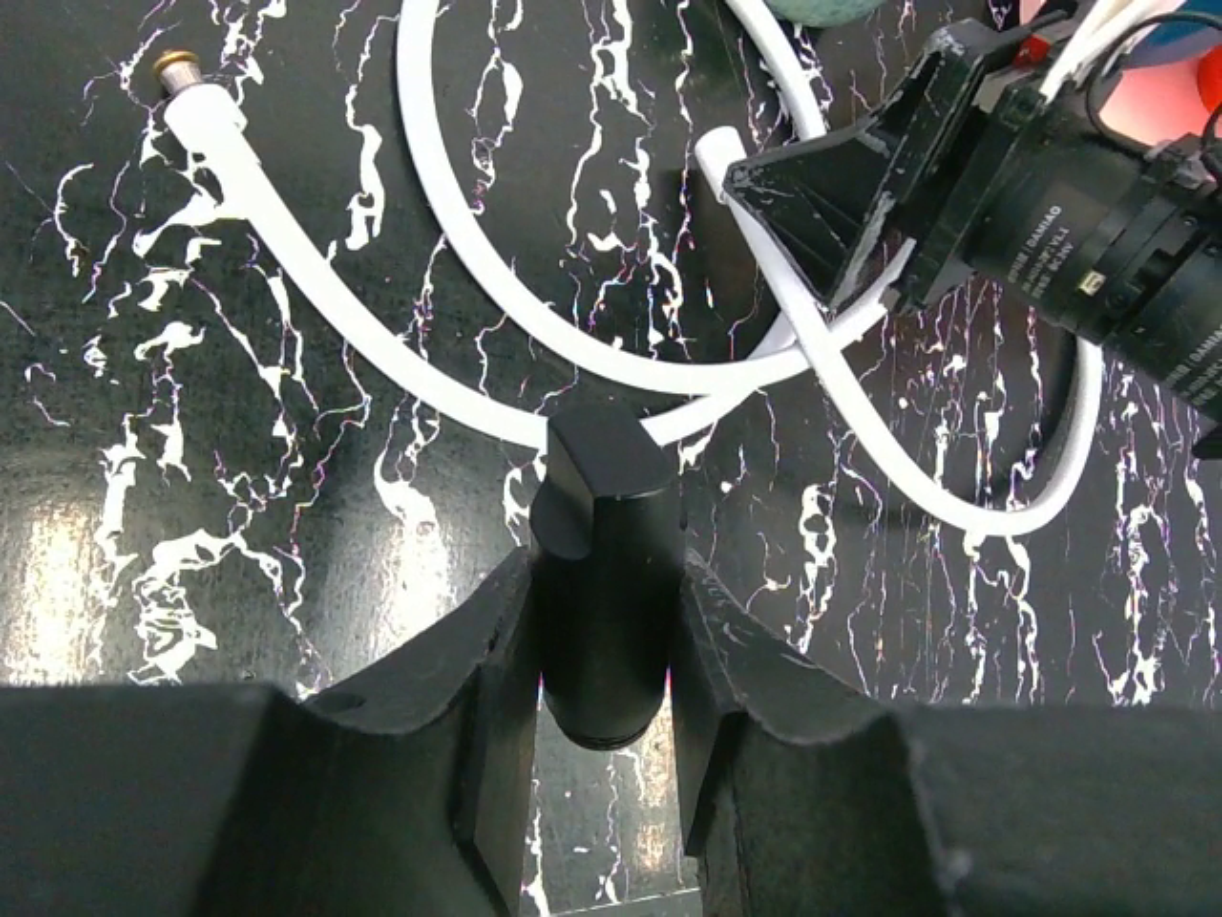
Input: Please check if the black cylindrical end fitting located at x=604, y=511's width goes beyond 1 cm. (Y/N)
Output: Y
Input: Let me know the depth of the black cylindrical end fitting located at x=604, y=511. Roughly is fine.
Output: 10 cm
